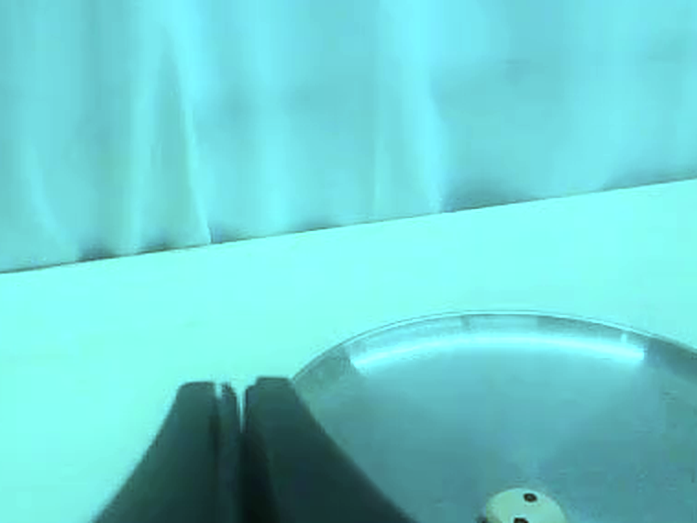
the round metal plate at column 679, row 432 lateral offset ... right by 21.8 centimetres
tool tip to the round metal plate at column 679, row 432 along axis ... 28.7 centimetres
